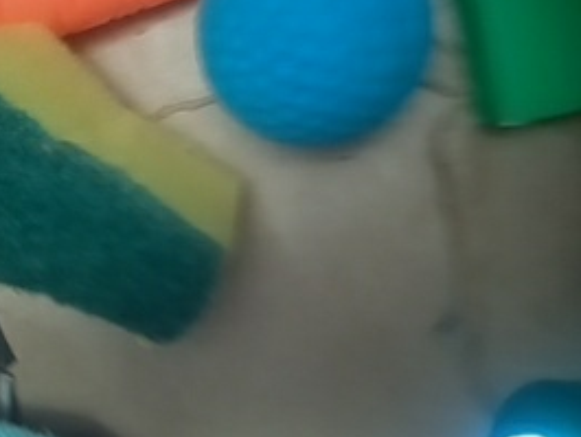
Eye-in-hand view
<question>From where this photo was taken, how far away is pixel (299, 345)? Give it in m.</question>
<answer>0.157 m</answer>
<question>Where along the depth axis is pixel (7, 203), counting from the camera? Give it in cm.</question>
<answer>11.7 cm</answer>
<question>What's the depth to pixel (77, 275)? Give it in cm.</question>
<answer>12.4 cm</answer>
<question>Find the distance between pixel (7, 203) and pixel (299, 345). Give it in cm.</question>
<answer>7.0 cm</answer>
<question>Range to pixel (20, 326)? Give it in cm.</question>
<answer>15.4 cm</answer>
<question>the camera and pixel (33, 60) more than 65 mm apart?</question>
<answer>Yes</answer>
